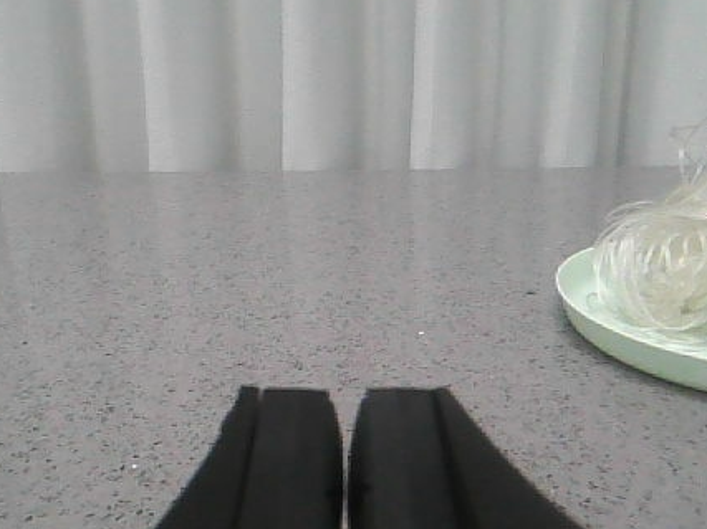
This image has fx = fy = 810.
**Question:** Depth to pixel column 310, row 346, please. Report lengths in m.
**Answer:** 0.405 metres.

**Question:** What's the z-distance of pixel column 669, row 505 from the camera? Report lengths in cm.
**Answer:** 28.0 centimetres.

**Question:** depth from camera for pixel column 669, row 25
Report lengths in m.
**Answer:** 0.767 metres.

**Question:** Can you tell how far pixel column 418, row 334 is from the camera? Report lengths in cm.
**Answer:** 41.8 centimetres.

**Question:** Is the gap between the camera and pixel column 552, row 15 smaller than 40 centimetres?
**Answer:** No.

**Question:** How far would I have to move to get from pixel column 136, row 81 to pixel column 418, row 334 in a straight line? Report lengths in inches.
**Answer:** 19.5 inches.

